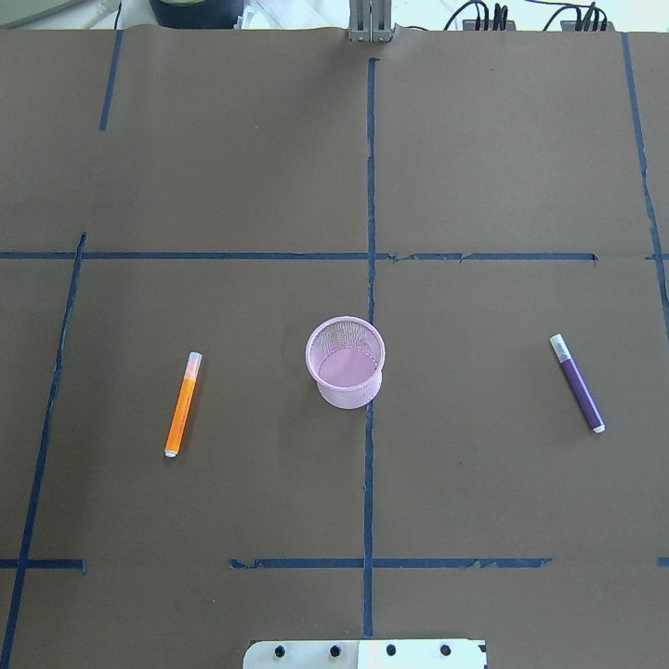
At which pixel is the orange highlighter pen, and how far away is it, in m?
(178, 422), 0.805 m
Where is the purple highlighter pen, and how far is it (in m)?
(576, 383), 0.826 m
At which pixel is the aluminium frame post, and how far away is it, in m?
(370, 20), 0.996 m
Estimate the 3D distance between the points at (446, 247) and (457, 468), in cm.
30.3
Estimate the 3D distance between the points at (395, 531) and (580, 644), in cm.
24.0
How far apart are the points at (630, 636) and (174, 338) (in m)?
0.66
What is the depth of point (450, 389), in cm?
83.0
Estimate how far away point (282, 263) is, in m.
0.90
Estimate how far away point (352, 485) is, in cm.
78.7
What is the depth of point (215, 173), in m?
0.94
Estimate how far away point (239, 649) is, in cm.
71.8
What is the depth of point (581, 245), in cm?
90.4
